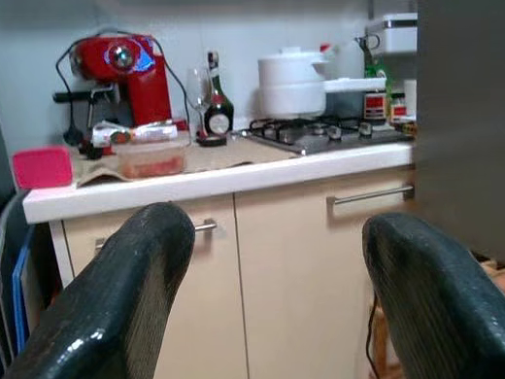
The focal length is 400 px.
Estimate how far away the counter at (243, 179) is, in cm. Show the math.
True size ~ 72.1 cm
Opposite edges: (24, 208), (411, 157)
Size in pixels = sqrt((411 - 24)**2 + (208 - 157)**2) = 390 px
Distance from the camera = focal length * true size / size in pixels = 400 * 72.1 / 390 = 73.9 cm
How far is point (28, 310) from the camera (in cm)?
55.4
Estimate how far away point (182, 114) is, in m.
1.20
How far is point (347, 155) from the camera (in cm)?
78.4
